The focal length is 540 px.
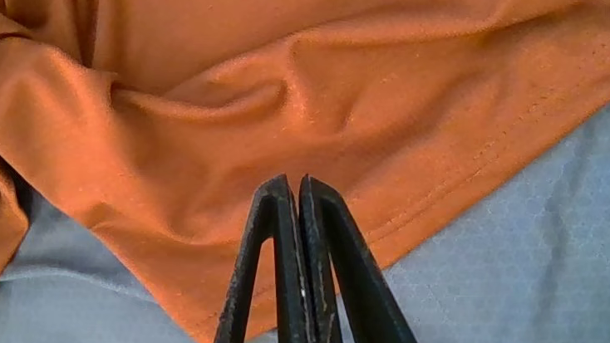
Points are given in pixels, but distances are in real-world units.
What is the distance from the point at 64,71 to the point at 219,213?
9.8 centimetres

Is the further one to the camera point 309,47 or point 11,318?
point 11,318

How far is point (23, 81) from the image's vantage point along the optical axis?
24.5 cm

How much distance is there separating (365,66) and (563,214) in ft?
0.366

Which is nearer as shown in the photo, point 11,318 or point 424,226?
point 424,226

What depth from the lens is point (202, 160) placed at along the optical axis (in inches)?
9.88

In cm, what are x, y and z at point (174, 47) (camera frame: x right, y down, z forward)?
(-7.0, -6.6, 28.2)

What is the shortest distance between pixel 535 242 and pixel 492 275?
2.4 centimetres

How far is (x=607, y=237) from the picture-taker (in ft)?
0.810

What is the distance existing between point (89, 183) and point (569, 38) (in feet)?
0.704

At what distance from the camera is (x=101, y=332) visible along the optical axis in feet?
1.058

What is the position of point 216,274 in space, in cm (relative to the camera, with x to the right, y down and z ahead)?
(-4.3, 5.0, 25.4)

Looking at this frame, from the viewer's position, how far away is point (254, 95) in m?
0.240

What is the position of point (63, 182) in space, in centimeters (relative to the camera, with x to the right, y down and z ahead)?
(-11.9, 0.5, 25.2)

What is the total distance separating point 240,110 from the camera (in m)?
0.241

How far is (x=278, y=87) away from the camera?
23.8 centimetres

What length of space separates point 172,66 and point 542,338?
22.5 cm

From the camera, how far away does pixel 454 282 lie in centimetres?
25.9

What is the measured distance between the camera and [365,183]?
0.776 feet

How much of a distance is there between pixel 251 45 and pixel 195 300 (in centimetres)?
12.7
